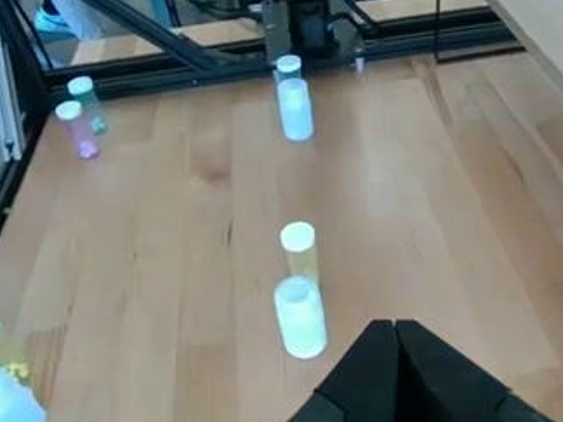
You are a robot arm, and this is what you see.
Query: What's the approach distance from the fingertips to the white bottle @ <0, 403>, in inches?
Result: 8 in.
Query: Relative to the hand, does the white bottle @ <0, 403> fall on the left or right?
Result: Left.
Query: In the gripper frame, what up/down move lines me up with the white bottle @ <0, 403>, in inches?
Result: 7 in down.
